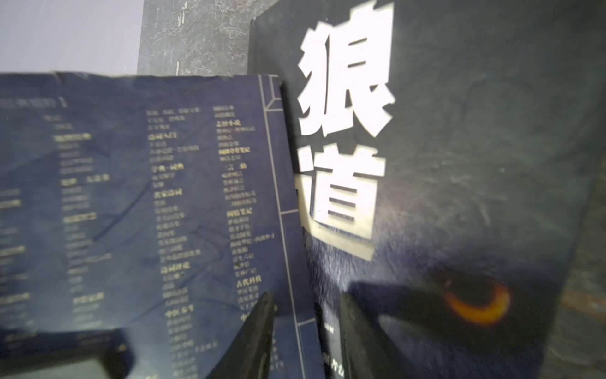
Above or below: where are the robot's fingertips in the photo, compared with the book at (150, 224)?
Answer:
below
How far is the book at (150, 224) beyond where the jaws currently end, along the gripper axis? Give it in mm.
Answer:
10 millimeters
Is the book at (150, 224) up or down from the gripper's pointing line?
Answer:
up
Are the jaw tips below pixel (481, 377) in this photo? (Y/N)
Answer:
N
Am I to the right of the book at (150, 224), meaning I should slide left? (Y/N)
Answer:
Y
